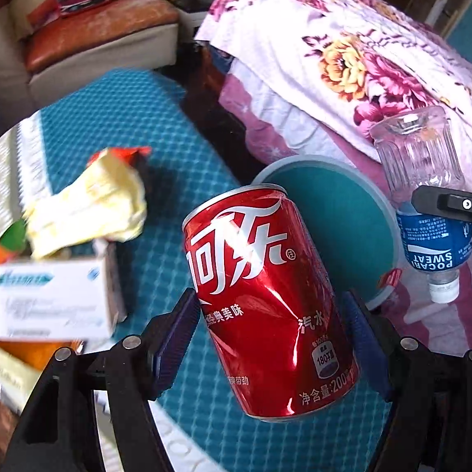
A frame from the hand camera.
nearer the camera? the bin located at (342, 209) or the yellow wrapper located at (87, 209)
the yellow wrapper
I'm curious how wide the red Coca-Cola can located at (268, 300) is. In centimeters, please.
~5.4 cm
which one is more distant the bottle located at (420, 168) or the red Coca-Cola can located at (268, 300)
the bottle
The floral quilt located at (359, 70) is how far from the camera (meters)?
~0.348 m
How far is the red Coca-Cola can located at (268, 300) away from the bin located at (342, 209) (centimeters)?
~37.7 cm
